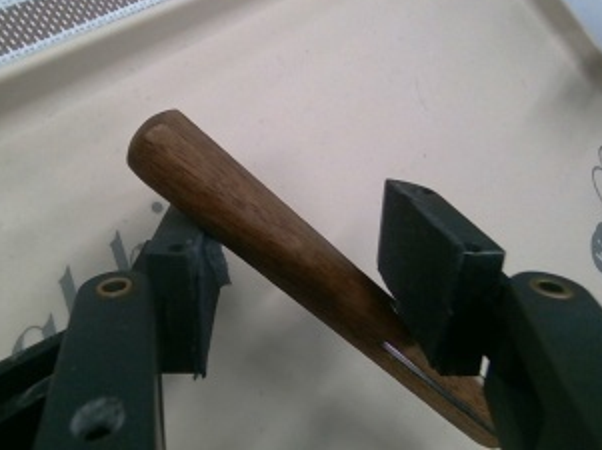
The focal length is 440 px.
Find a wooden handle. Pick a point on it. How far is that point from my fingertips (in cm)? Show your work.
Where the fingertips would meet: at (296, 217), depth ≈ 11.2 cm
Wooden handle: at (179, 163), depth ≈ 7.3 cm
Ahead = object depth - fingertip depth = 7.3 - 11.2 = -3.9 cm
Right of the fingertips ≈ -2.3 cm
Down from the fingertips ≈ -1.0 cm
Straight-line distance = √(ahead² + right² + down²) = √((-3.9)² + (-2.3)² + (-1.0)²) = 4.6 cm
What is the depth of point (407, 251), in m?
0.087
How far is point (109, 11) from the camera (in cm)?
12.5
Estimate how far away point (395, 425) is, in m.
0.119
